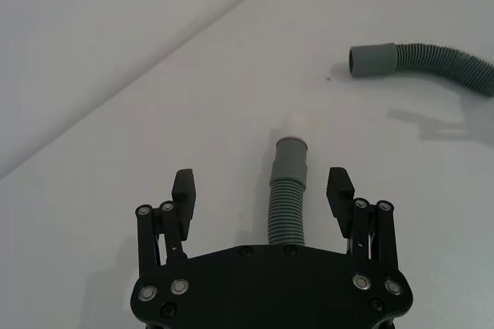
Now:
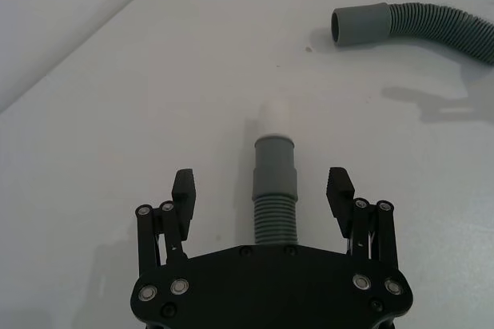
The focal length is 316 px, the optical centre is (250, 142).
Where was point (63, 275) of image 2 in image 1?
[121, 237]
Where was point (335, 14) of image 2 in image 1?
[351, 51]
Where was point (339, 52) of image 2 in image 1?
[354, 82]
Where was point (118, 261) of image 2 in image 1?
hidden
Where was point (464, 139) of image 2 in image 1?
[458, 155]
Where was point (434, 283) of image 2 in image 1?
[420, 267]
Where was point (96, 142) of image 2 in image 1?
[154, 142]
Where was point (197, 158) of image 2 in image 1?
[230, 158]
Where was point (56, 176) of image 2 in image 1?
[122, 165]
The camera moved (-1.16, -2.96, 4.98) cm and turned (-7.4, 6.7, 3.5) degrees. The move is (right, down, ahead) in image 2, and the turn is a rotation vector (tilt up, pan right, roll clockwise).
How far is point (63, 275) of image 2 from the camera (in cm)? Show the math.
Same point in image 1: (121, 237)
Lens distortion: small
Corrected for the turn = (121, 237) rotated by (7.4, -6.7, -3.5) degrees = (86, 207)
Parallax in y = 207 - 275 = -68 px
Pixels from centre = 207 - 142 = 65 px
Depth = (focal length · move down - pixels from centre · move ahead) / parallax = (316 · (-2.96) - 65 · 4.98) / (-68) = (-935.36 - 323.7) / (-68) = -1259.06 / (-68) = 18.5 cm
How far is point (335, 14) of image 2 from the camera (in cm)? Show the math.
Same point in image 1: (351, 51)
Lens distortion: small
Corrected for the turn = (351, 51) rotated by (7.4, -6.7, -3.5) degrees = (308, 3)
Parallax in x = 308 - 335 = -27 px
Pixels from centre = 308 - 250 = 58 px
Depth = (focal length · move right - pixels from centre · move ahead) / parallax = (316 · (-1.16) - 58 · 4.98) / (-27) = (-366.56 - 288.84) / (-27) = -655.4 / (-27) = 24.3 cm
